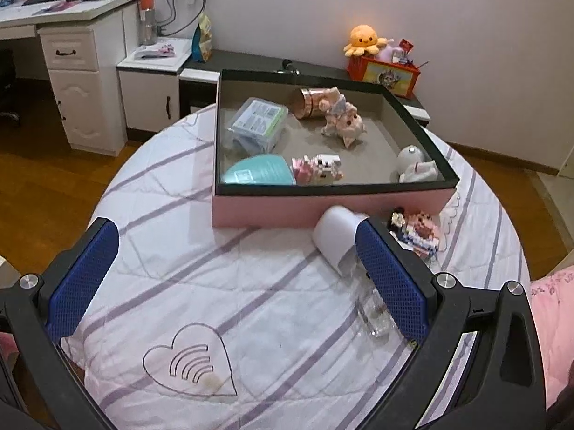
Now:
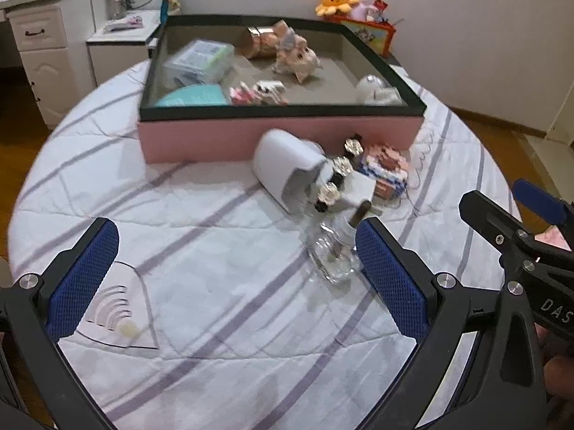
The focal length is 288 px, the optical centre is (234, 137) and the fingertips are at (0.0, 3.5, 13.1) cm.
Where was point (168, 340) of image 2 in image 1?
[245, 388]
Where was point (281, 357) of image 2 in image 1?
[335, 396]
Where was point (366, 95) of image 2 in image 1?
[407, 165]
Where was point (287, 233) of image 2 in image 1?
[340, 295]
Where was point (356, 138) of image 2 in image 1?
[400, 211]
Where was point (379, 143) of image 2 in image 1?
[417, 212]
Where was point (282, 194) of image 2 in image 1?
[338, 263]
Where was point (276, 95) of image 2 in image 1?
[334, 169]
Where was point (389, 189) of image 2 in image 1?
[423, 255]
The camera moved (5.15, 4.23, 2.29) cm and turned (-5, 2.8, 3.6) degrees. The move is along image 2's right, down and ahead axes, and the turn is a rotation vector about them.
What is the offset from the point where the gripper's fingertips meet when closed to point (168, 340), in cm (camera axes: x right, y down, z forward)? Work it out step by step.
Same point in image 1: (245, 388)
Lens distortion: too large to triangulate
Estimated depth ≈ 13.8 cm
Right of the camera ≈ -4.0 cm
Down from the camera ≈ 12.3 cm
From the fingertips = (right, down, depth) - fingertips = (-4.0, 12.3, 13.8) - (0.0, 3.5, 13.1) = (-4.0, 8.8, 0.7) cm
Between the fingers? no
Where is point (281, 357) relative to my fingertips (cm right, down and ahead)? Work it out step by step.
Same point in image 1: (335, 396)
Lens distortion: too large to triangulate
Estimated depth ≈ 13.4 cm
Right of the camera ≈ 2.8 cm
Down from the camera ≈ 13.3 cm
From the fingertips = (right, down, depth) - fingertips = (2.8, 13.3, 13.4) - (0.0, 3.5, 13.1) = (2.8, 9.8, 0.3) cm
Between the fingers? no
